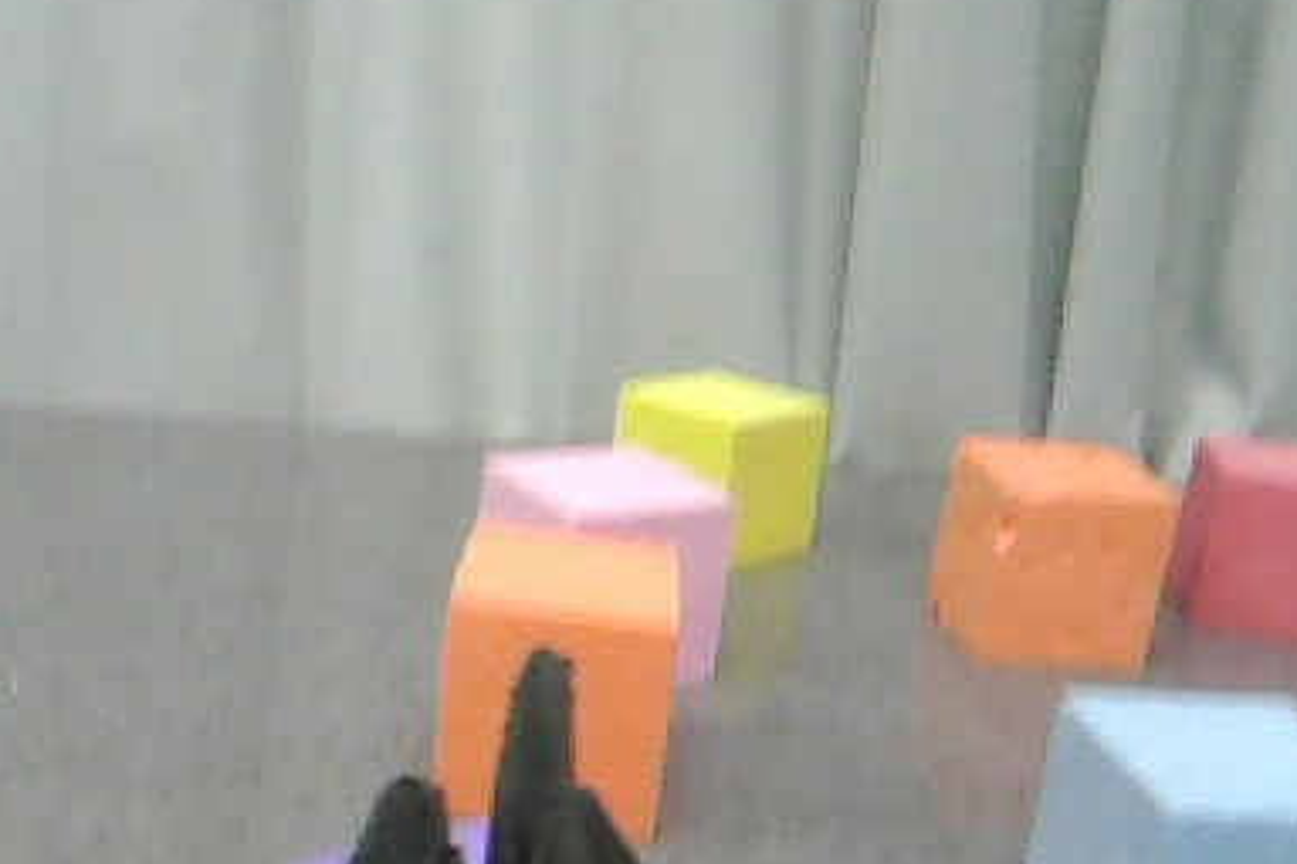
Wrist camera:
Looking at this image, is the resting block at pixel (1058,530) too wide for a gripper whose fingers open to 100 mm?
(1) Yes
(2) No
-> 2
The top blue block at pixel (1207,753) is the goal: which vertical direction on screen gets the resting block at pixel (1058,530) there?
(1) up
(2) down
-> 2
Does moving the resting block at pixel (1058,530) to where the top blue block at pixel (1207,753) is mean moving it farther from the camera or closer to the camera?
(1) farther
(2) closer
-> 2
